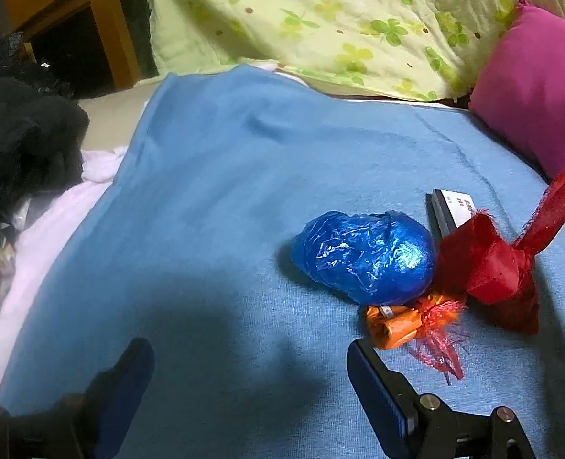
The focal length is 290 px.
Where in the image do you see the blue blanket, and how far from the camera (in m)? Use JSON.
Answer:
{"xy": [225, 200], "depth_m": 0.324}

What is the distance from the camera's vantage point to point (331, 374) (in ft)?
0.58

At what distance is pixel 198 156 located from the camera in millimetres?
413

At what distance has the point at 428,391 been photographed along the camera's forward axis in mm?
156

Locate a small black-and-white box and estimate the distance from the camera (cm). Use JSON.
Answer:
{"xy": [449, 213], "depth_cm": 25.0}

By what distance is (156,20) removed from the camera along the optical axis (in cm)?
67.9

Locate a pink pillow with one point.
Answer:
(549, 98)

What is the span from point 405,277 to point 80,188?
501 millimetres

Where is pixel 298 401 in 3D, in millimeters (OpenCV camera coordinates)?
(13, 108, 163)

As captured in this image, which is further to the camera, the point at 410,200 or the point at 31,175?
the point at 31,175

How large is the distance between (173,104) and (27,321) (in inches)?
16.32

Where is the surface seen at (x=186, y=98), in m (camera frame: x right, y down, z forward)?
(-0.161, -0.237, 0.463)

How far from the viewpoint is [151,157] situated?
16.61 inches

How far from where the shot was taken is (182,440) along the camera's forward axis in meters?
0.14

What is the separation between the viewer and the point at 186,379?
0.580ft

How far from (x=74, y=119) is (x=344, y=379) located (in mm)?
606

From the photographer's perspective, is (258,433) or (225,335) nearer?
(258,433)

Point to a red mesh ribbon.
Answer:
(493, 262)

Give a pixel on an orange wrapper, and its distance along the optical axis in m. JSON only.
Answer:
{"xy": [397, 324], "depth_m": 0.170}

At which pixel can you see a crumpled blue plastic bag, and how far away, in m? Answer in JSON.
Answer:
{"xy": [368, 256], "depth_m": 0.174}

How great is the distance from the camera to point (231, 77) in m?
0.48

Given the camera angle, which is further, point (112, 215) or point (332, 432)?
point (112, 215)

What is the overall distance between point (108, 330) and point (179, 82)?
18.59 inches
